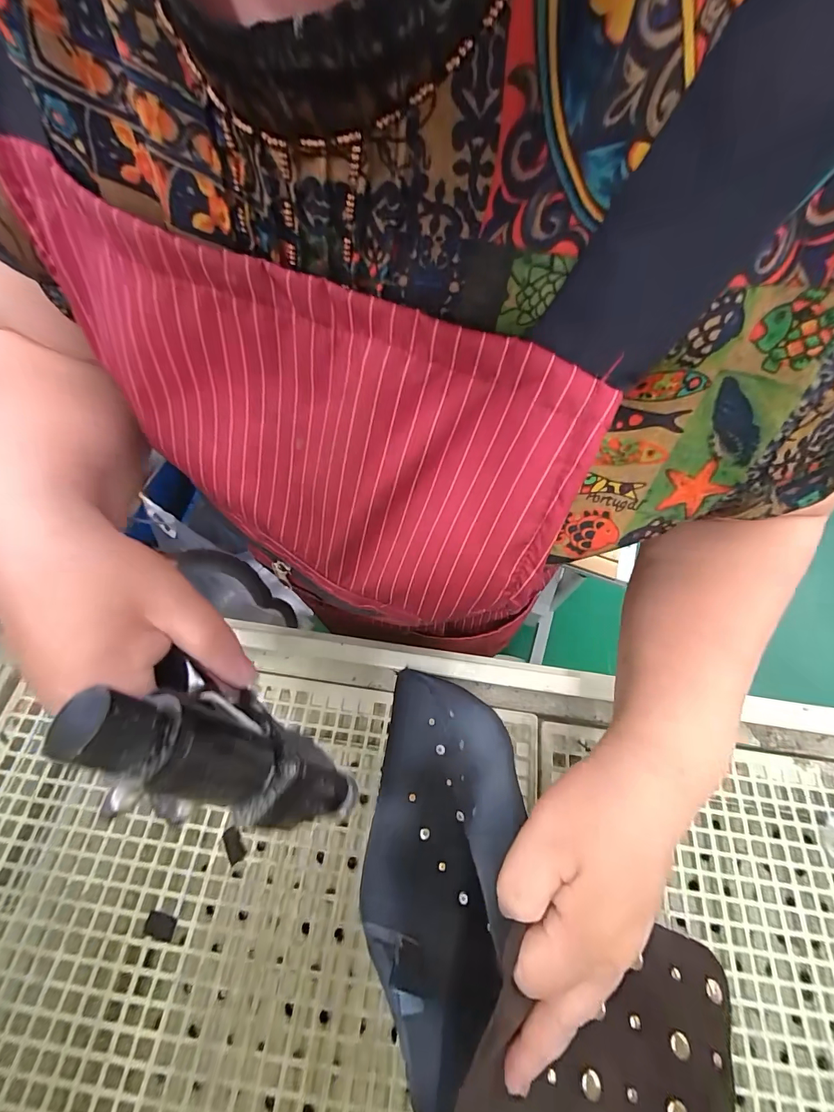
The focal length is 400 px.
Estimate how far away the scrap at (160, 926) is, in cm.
27.9
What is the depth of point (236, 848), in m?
0.294
